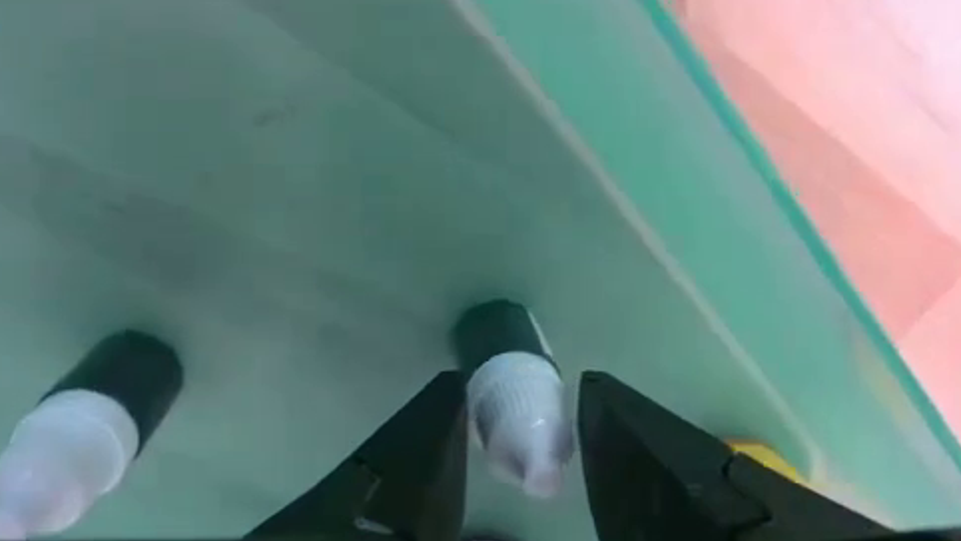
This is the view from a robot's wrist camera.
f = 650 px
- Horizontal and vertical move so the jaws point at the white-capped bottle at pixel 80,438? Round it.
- Left by 7 cm / down by 0 cm
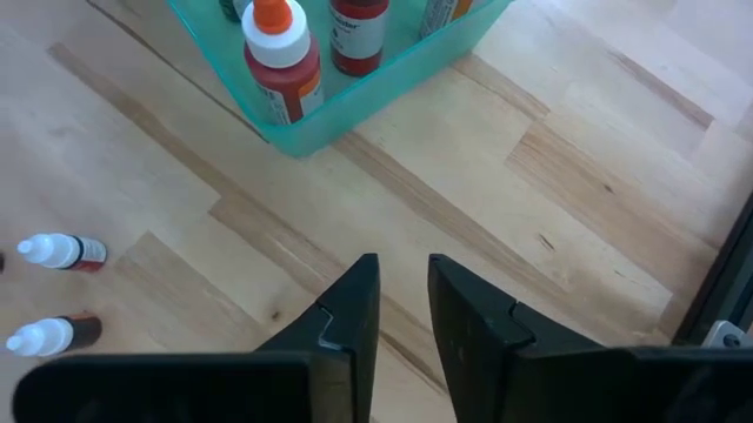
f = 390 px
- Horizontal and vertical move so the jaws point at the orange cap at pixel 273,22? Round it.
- Left by 5 cm / up by 7 cm
